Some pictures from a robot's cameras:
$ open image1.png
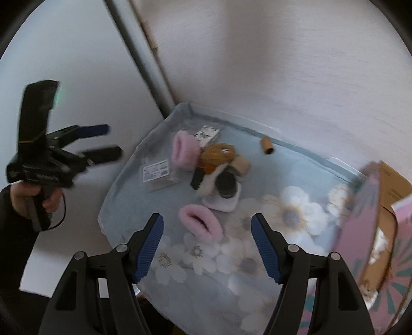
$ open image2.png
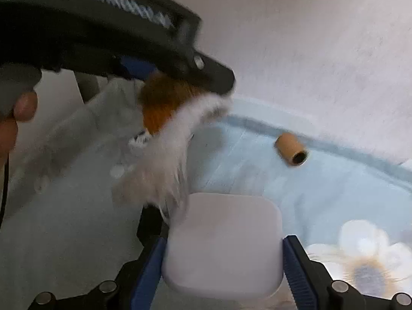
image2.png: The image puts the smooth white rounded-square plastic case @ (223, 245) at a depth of 116 millimetres.
